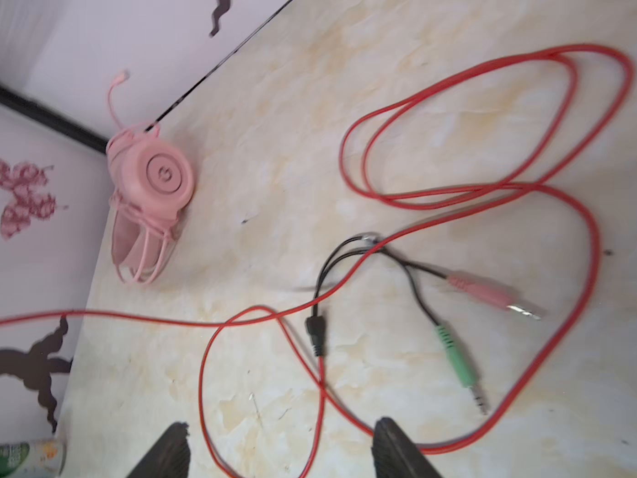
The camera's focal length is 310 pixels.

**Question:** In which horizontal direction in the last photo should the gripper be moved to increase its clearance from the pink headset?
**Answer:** Right

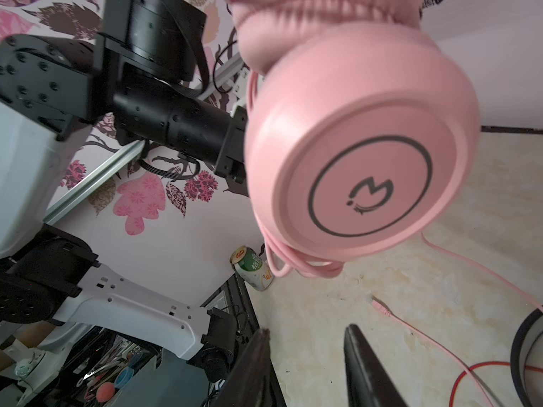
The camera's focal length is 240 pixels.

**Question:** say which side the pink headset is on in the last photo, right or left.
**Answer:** Right

